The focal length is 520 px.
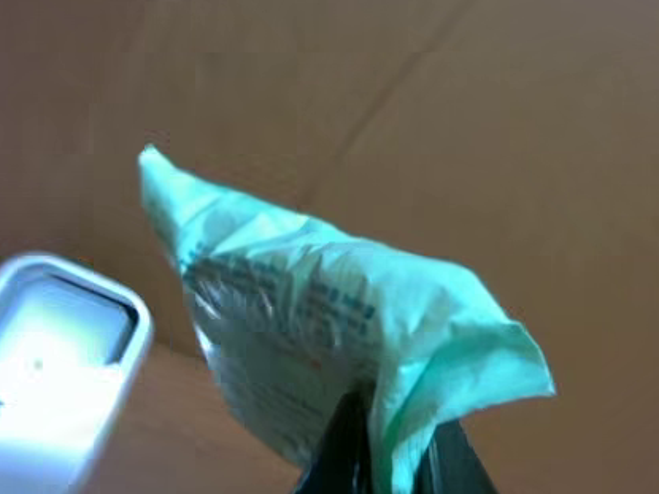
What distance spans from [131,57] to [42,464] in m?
0.236

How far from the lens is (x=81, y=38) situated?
12.80 inches

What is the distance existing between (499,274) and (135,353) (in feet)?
0.878

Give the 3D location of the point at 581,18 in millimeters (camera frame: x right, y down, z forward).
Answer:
(150, -136, 286)

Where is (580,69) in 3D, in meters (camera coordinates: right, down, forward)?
(0.157, -0.112, 0.303)

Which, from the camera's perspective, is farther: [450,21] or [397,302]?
[450,21]

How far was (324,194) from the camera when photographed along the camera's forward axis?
37.3cm

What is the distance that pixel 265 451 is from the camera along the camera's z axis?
1.419 feet

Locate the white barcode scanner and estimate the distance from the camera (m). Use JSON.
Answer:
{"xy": [26, 356], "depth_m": 0.307}

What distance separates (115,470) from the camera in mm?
362

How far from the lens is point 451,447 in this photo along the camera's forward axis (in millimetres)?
71

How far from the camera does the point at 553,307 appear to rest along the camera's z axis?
0.420m

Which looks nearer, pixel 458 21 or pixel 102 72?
pixel 458 21

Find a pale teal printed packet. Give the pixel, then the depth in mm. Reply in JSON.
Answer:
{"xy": [319, 324], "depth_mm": 96}

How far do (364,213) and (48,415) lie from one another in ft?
0.740

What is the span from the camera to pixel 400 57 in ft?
1.019

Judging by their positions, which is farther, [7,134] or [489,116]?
[7,134]

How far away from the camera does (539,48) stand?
0.978 ft

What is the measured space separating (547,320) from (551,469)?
9.49 inches
